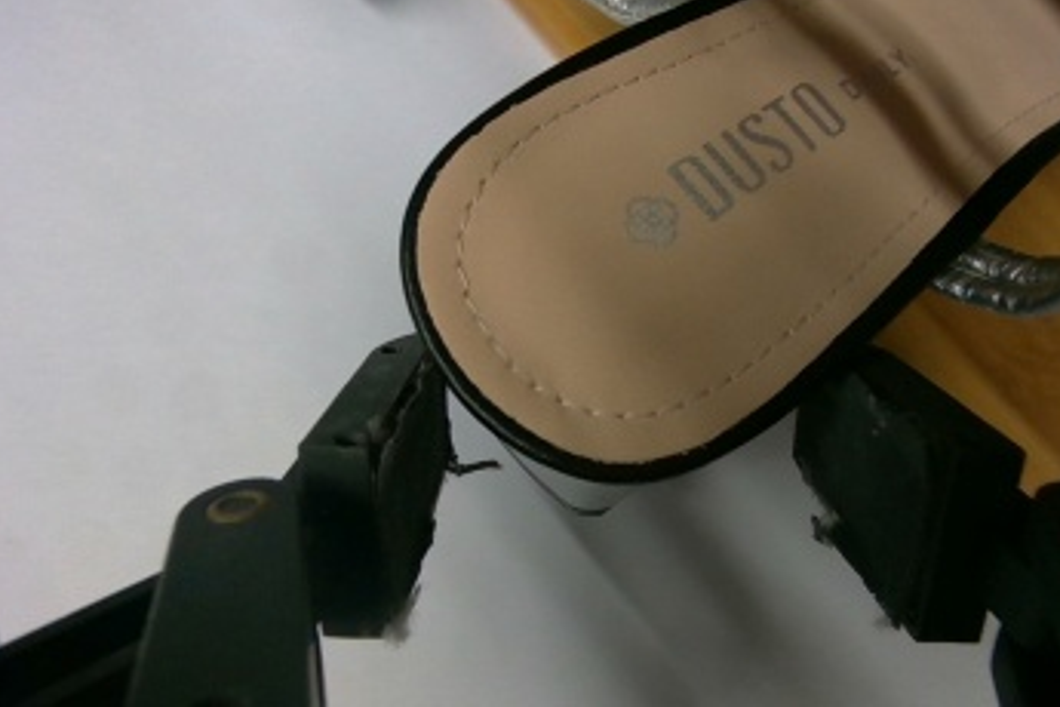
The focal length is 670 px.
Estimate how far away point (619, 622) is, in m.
0.134
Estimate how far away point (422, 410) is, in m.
0.083
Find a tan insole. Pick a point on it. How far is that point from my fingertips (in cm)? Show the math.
Where the fingertips would meet: pixel (617, 376), depth ≈ 11.2 cm
Tan insole: pixel (686, 210), depth ≈ 8.4 cm
Forward = object depth - fingertip depth = 8.4 - 11.2 = -2.8 cm
Right of the fingertips ≈ 0.7 cm
Down from the fingertips ≈ -2.3 cm
Total distance = sqrt(forward^2 + right^2 + down^2) = sqrt((-2.8)^2 + 0.7^2 + (-2.3)^2) = 3.7 cm
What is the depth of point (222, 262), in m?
0.147
